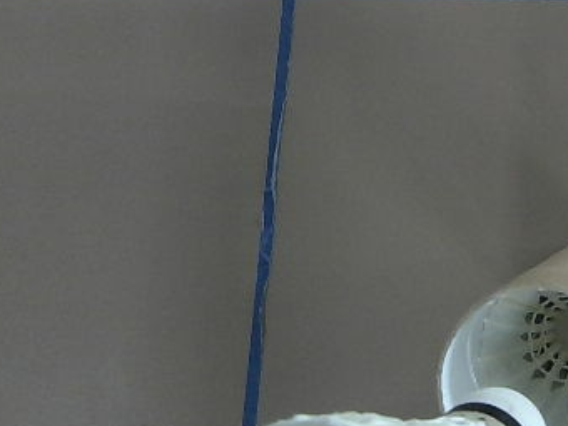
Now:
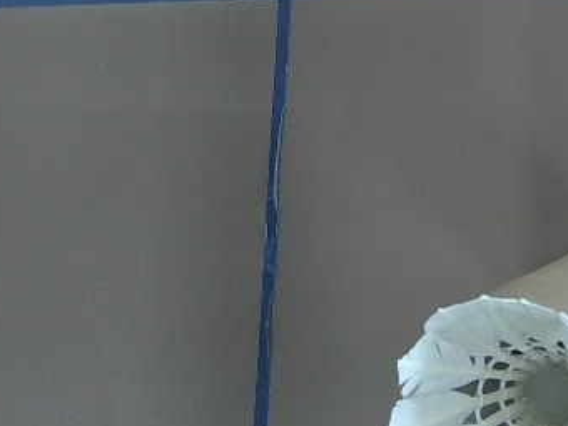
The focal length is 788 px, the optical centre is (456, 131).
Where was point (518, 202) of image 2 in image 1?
[510, 202]
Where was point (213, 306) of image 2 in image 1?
[206, 292]
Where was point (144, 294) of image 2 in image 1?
[136, 278]
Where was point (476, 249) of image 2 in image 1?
[468, 244]
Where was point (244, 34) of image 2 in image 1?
[247, 28]
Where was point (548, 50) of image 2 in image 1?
[544, 60]
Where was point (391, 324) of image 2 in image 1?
[383, 314]
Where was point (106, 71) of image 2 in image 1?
[104, 57]
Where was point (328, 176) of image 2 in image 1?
[326, 169]
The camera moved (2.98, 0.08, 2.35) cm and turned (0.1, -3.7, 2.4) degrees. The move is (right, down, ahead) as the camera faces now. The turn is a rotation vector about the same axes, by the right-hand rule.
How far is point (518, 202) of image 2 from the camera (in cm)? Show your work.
In image 1: (510, 202)
Lens distortion: small
Corrected for the turn = (510, 202) rotated by (-0.1, 3.7, -2.4) degrees = (564, 200)
Shift in x = 564 - 518 = 46 px
Pixels from centre = 564 - 456 = 108 px
Depth = (focal length · move right - pixels from centre · move ahead) / shift = (788 · 2.98 - 108 · 2.35) / 46 = (2348.24 - 253.8) / 46 = 2094.44 / 46 = 45.5 cm
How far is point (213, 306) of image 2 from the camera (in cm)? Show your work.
In image 1: (206, 292)
Lens distortion: small
Corrected for the turn = (206, 292) rotated by (-0.1, 3.7, -2.4) degrees = (268, 300)
Shift in x = 268 - 213 = 55 px
Pixels from centre = 268 - 456 = -188 px
Depth = (focal length · move right - pixels from centre · move ahead) / shift = (788 · 2.98 - (-188) · 2.35) / 55 = (2348.24 - (-441.8)) / 55 = 2790.04 / 55 = 50.7 cm
